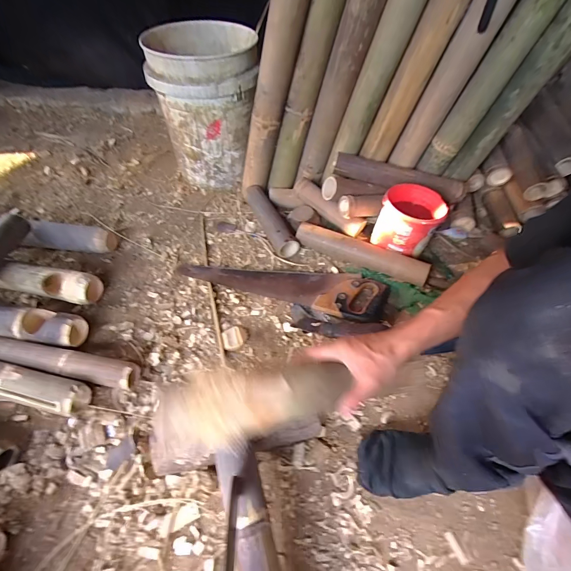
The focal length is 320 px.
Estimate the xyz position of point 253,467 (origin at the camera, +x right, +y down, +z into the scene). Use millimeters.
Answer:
(-46, 261, 463)

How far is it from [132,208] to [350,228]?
25.66 inches

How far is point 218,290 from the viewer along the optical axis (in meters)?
0.77

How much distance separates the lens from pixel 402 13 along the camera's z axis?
2.136 ft

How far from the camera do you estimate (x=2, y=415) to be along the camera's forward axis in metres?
0.57

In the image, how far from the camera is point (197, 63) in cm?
73.4

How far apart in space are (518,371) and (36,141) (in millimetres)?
1535

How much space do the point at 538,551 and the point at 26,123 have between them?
1.87 meters

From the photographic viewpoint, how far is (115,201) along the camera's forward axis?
98.7cm

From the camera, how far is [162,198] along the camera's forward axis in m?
1.00

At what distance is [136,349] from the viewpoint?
0.67 m

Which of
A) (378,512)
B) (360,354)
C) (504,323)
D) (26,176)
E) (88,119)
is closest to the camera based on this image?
(504,323)

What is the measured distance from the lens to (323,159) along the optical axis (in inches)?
36.05

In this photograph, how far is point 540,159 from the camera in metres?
0.85

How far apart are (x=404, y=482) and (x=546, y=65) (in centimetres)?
85.4

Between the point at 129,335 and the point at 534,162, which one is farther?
the point at 534,162

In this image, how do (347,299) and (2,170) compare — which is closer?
(347,299)

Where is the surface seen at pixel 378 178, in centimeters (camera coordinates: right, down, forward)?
(24.3, -27.9, 84.3)

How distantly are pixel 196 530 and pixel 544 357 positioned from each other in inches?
20.45

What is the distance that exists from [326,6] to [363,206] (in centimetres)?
41.4

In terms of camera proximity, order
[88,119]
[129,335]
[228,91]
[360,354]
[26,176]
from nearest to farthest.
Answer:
[360,354] < [129,335] < [228,91] < [26,176] < [88,119]

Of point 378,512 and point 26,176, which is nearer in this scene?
point 378,512

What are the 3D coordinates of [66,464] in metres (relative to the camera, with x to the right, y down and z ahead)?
(-0.361, 0.296, 0.534)
